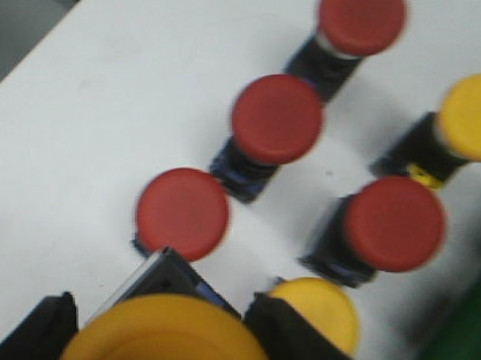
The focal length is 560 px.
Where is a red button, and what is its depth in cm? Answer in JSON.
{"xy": [181, 214], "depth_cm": 22.1}
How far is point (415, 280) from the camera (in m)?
0.290
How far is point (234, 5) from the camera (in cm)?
32.0
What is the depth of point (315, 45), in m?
0.258
